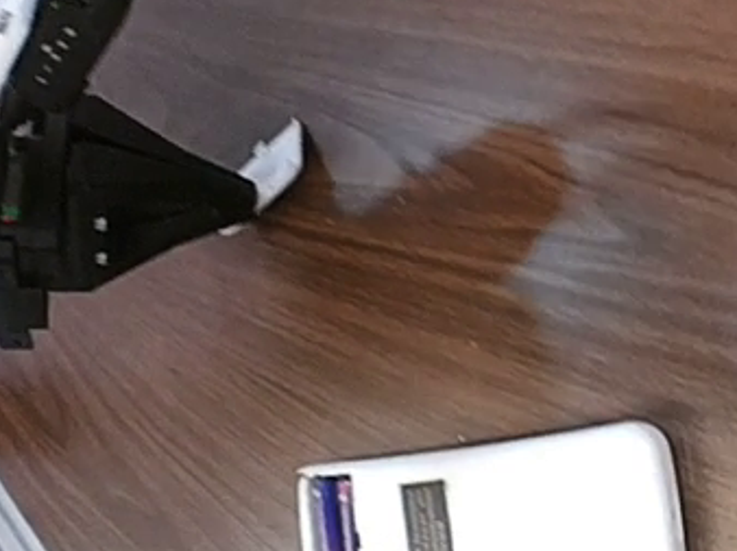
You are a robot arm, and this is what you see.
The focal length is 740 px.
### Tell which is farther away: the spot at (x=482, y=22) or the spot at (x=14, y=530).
the spot at (x=14, y=530)

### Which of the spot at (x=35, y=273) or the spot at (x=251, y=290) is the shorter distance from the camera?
the spot at (x=35, y=273)

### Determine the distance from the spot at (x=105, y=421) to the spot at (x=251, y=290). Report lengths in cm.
13.2 centimetres

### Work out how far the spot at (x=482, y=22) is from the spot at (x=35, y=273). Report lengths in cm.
18.2 centimetres

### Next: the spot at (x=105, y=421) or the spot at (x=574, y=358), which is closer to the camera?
the spot at (x=574, y=358)

